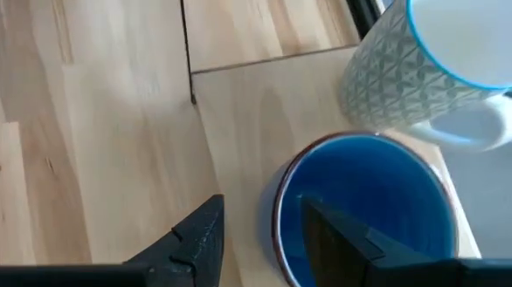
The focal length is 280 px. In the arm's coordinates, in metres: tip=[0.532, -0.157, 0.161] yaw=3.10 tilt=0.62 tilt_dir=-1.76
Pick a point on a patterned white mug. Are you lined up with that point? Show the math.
Patterned white mug: pixel (425, 60)
Going straight down, the gripper lands at: (236, 218)
Offset right in the picture ≈ 0.090 m
Offset up in the picture ≈ 0.078 m
Picture right, in the arm's axes = (cos(yaw), sin(yaw)) = (cos(3.10), sin(3.10)) = (-0.999, 0.042)
Picture up, in the arm's axes = (-sin(yaw), cos(yaw)) = (-0.042, -0.999)
Move = offset right · picture right + offset up · picture up = 0.090 · (-0.999, 0.042) + 0.078 · (-0.042, -0.999) = (-0.093, -0.074) m
Goal = tip + move = (0.532, -0.157) + (-0.093, -0.074) = (0.439, -0.231) m
Distance to move = √((-0.093)² + (-0.074)²) = 0.119 m
Lined up (within 0.02 m)? 0.119 ≥ 0.02, so no
